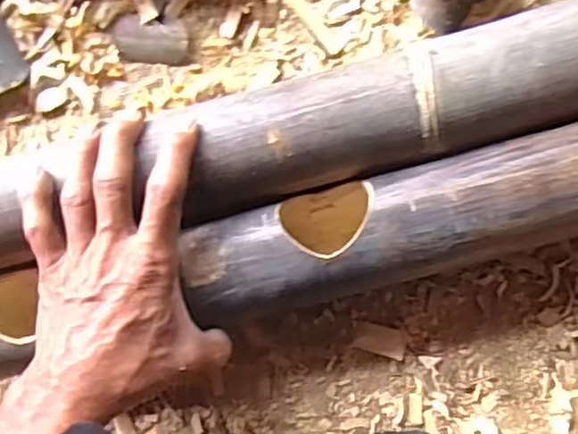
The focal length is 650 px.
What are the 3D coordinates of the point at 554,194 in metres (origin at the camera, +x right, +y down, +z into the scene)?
(0.163, -0.013, 0.397)

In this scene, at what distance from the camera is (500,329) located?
478 mm

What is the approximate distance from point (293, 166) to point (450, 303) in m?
0.162

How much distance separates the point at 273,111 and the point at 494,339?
0.236 metres

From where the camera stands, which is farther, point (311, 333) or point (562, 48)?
point (311, 333)

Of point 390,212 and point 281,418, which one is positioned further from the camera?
point 281,418

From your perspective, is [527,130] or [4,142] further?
[4,142]

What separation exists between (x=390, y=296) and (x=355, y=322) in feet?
0.108

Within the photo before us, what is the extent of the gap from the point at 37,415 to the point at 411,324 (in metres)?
0.263

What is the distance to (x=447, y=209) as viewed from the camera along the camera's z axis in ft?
1.326

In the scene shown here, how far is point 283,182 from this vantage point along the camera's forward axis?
423mm

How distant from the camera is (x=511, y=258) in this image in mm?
467

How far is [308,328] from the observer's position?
1.595 feet

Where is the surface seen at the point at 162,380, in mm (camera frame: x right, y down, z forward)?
(-75, 99, 387)

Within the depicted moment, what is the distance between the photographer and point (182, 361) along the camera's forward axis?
0.396 meters

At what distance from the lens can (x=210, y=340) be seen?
1.372ft

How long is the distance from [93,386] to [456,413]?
26.6 cm

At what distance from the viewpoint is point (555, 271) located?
0.465 meters

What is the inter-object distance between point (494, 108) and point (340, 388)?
230 mm

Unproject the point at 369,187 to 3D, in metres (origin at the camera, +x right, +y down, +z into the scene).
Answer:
(0.053, -0.018, 0.422)

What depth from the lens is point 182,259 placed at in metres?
0.423
